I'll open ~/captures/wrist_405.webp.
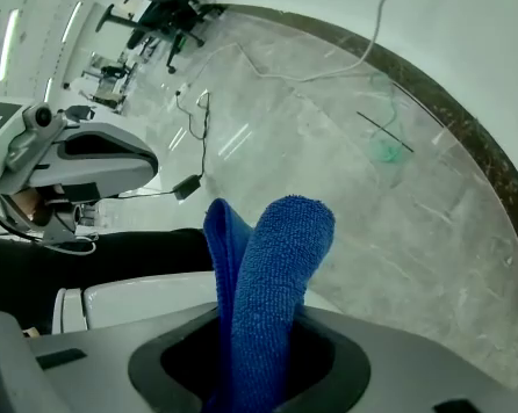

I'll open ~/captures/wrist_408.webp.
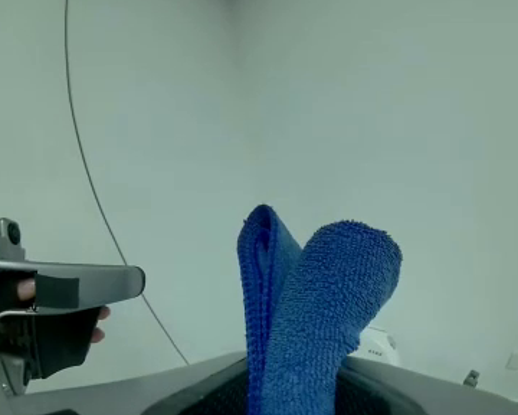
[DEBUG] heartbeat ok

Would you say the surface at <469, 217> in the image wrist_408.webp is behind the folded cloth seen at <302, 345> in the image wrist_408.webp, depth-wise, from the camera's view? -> Yes.
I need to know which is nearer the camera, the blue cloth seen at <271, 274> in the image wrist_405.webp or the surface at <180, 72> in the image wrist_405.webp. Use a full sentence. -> The blue cloth seen at <271, 274> in the image wrist_405.webp and the surface at <180, 72> in the image wrist_405.webp differ in depth, and the closer of them is the blue cloth seen at <271, 274> in the image wrist_405.webp.
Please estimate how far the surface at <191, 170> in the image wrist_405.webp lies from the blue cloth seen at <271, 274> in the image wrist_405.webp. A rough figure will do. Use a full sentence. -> Between the surface at <191, 170> in the image wrist_405.webp and the blue cloth seen at <271, 274> in the image wrist_405.webp, the distance is 83 cm.
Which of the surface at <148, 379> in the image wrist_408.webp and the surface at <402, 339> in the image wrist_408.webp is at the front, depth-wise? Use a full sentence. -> Looking at the surface at <148, 379> in the image wrist_408.webp and the surface at <402, 339> in the image wrist_408.webp, what sits nearer the lens is the surface at <148, 379> in the image wrist_408.webp.
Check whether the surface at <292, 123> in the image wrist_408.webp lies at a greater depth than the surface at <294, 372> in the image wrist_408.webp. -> Yes.
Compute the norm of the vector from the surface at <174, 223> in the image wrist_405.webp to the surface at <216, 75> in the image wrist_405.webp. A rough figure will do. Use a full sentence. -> Going straight from the surface at <174, 223> in the image wrist_405.webp to the surface at <216, 75> in the image wrist_405.webp covers 81 cm.
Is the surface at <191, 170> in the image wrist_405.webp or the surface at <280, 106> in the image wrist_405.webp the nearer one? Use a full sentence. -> Out of the surface at <191, 170> in the image wrist_405.webp and the surface at <280, 106> in the image wrist_405.webp, closest to the camera is the surface at <280, 106> in the image wrist_405.webp.
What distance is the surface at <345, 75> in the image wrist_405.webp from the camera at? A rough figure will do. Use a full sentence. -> The depth of the surface at <345, 75> in the image wrist_405.webp is 40 cm.
